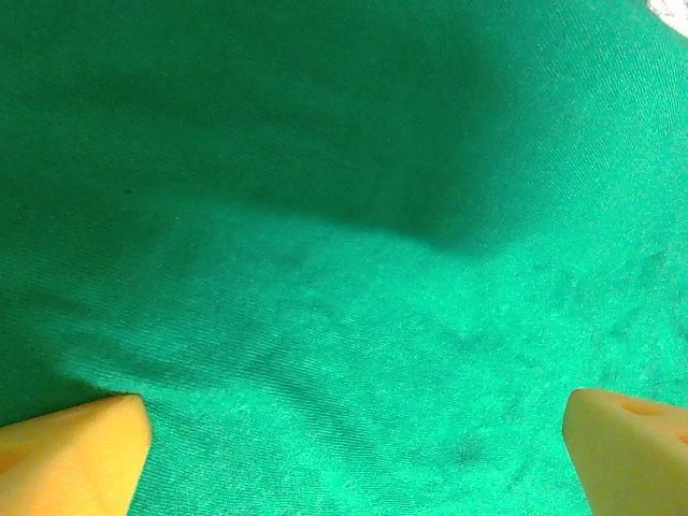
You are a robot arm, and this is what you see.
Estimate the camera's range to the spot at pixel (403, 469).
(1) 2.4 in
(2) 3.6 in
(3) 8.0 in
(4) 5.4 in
4
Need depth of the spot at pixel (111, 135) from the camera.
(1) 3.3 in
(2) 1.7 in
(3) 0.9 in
1
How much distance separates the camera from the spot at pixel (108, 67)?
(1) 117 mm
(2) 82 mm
2
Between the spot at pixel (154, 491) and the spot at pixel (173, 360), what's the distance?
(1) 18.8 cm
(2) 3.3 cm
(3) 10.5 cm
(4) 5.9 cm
2
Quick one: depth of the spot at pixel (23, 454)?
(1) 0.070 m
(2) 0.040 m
1
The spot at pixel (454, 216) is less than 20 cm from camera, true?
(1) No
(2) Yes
2
